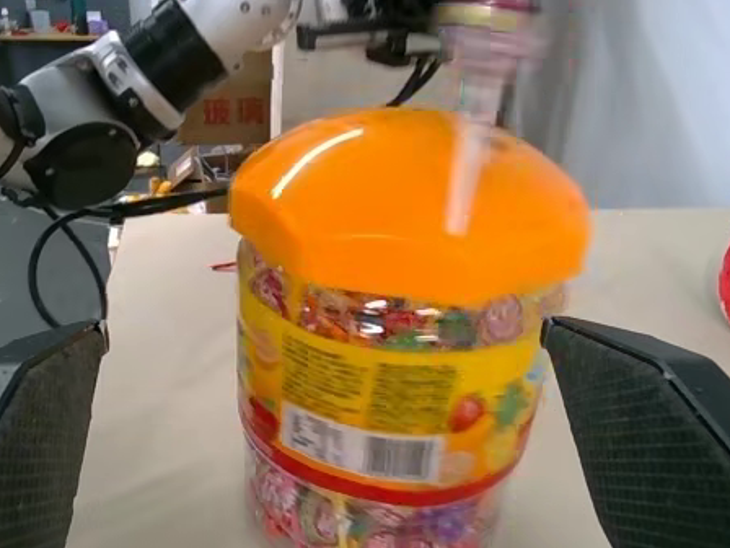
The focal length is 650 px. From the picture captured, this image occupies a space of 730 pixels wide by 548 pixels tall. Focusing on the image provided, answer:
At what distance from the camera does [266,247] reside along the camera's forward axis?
0.228 meters

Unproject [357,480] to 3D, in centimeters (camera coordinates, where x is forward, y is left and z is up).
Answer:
(25.6, 0.3, -8.3)

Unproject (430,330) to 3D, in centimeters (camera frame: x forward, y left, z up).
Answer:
(22.6, -2.2, -2.0)

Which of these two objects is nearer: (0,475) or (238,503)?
(0,475)

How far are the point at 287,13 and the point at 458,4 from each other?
0.193m

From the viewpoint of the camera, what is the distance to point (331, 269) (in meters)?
0.214

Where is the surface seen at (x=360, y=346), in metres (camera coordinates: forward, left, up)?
(0.227, 0.002, -0.026)

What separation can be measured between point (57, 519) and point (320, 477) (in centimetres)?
19.3

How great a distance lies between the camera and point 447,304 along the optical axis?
22.2cm

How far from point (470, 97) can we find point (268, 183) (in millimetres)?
78

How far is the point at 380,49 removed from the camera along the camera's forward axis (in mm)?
317

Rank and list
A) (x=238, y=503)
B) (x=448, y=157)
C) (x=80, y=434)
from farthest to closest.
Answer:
(x=238, y=503) → (x=448, y=157) → (x=80, y=434)

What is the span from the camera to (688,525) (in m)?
0.070

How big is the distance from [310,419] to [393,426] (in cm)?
3.2

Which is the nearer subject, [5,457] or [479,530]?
[5,457]

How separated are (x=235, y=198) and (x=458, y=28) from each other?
0.334 feet

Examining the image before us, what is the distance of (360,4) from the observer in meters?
0.319

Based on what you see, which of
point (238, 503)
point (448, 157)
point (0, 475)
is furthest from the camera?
point (238, 503)

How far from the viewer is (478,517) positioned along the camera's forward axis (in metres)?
0.288

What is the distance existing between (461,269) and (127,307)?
0.347m

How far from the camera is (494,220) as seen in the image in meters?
0.222

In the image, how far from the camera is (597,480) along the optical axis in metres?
0.090

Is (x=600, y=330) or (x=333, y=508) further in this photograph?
(x=333, y=508)
